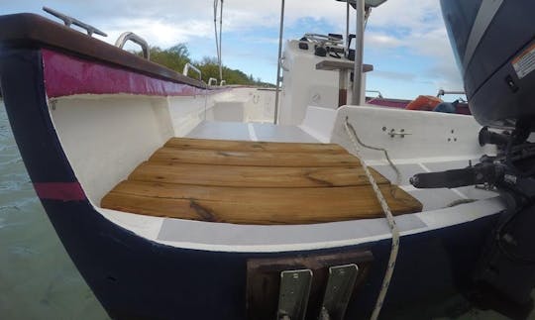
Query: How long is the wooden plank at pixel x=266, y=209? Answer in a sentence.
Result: The physical length of the wooden plank at pixel x=266, y=209 comes to roughly 83.0cm.
